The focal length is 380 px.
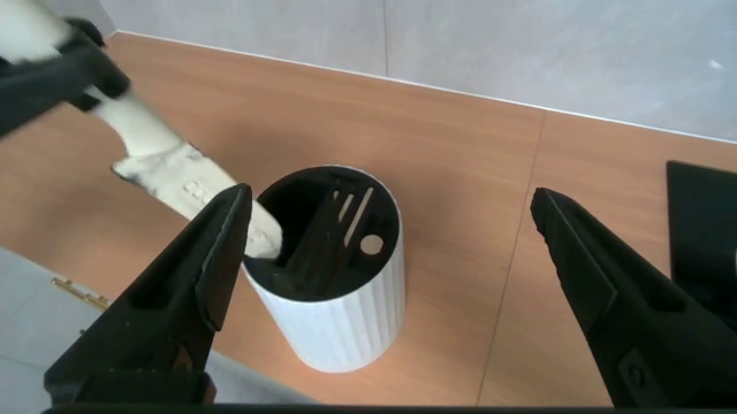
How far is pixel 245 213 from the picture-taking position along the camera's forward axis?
0.411 ft

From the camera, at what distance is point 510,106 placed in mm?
749

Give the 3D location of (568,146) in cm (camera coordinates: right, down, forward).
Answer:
(36.5, -10.5, 67.5)

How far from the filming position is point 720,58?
0.542m

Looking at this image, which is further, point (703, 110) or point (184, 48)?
point (184, 48)

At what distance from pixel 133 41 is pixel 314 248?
42.05 inches

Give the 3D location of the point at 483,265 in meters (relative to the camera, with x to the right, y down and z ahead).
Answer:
(0.168, 0.087, 0.541)

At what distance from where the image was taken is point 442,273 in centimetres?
53.8

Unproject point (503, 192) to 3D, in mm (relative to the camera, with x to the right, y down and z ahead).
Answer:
(227, -20, 621)

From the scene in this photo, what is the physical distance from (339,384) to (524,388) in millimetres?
219

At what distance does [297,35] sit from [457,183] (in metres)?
0.499

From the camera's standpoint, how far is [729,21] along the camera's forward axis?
1.662 ft

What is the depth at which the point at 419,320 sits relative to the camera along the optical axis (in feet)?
1.633

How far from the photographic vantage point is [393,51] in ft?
2.500

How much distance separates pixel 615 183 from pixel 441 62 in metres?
0.381

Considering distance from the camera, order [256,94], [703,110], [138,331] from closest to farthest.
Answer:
[138,331]
[703,110]
[256,94]

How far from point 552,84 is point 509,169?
18.1 cm

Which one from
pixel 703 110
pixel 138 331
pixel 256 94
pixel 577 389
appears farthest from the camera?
pixel 256 94

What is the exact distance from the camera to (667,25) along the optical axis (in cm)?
53.7

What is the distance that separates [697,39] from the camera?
0.536 metres

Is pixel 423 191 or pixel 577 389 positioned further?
pixel 423 191

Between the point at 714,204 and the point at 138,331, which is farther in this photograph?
the point at 714,204

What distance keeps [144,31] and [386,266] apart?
110.6 cm
